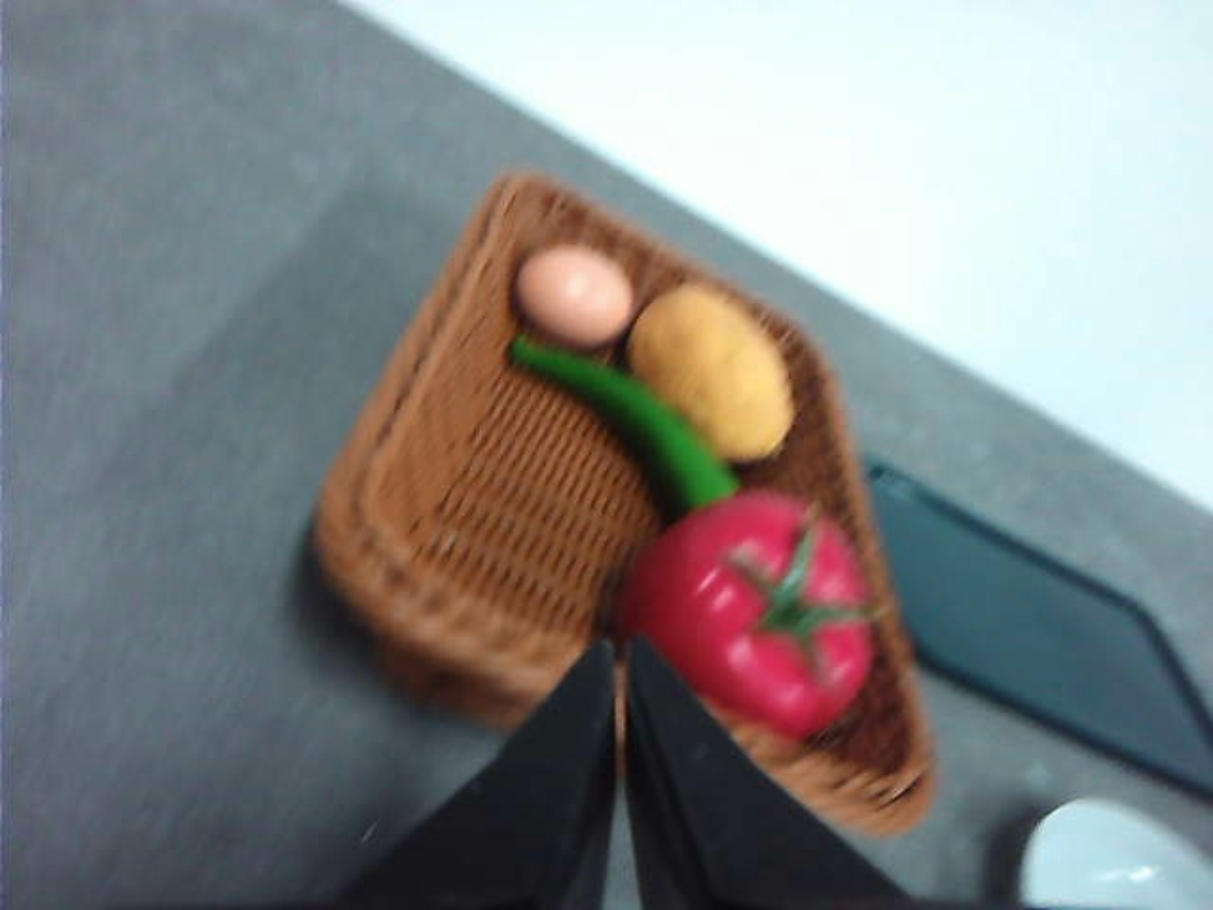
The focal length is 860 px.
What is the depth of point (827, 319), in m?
0.706
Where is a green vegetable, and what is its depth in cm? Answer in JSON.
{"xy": [679, 463], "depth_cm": 35.6}
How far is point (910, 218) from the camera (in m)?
0.717
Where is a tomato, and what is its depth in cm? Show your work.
Position in the image: (747, 592)
Opposite edges: (657, 541), (868, 668)
Size in the image = √((868 − 657)² + (668 − 541)²) = 246 px
True size ≈ 7.6 cm
Depth = focal length × true size / size in the image = 860 × 7.6 / 246 = 26.6 cm
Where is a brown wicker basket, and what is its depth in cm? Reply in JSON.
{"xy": [486, 512], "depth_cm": 31.3}
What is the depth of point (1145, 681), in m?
0.533
